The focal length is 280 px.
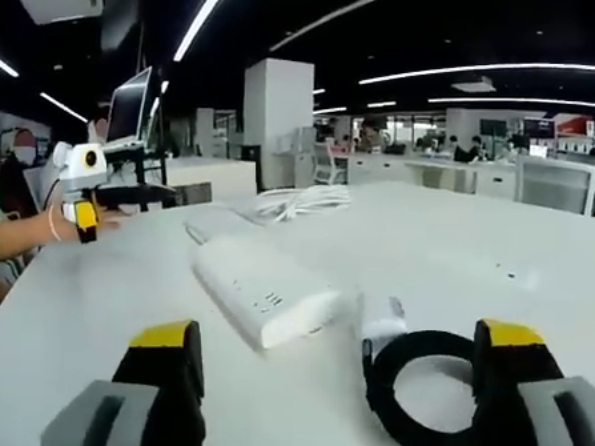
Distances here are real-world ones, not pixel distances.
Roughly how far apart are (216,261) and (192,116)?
5547 millimetres

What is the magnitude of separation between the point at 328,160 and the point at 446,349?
3.445 metres

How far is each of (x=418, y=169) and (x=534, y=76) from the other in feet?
10.780

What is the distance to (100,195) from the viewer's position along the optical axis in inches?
13.63

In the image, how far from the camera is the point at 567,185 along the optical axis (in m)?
0.844

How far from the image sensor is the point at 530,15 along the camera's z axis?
1586mm

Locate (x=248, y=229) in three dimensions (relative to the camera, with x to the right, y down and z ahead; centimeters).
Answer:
(-9.1, 1.3, 51.3)

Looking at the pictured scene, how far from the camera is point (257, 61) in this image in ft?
14.994

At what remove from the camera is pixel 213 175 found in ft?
6.939

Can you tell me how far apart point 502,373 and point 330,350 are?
0.512 feet

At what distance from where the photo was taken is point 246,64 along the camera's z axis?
4.676m

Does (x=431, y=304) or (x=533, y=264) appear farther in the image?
(x=533, y=264)

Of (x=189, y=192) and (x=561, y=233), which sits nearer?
(x=561, y=233)

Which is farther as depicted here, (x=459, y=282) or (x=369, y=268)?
(x=369, y=268)

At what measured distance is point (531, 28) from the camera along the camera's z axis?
1.811 metres

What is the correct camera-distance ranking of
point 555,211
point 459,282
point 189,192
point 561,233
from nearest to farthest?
point 459,282 < point 561,233 < point 555,211 < point 189,192

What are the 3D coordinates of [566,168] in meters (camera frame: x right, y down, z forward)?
(1.202, -0.229, 0.821)

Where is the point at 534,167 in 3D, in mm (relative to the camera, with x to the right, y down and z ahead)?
(1096, -248, 955)

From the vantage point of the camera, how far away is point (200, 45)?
12.470 feet

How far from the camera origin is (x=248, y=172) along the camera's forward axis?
2251mm

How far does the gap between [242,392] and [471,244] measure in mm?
398

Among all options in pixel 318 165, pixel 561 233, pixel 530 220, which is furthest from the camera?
pixel 318 165

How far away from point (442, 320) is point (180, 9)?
3992mm
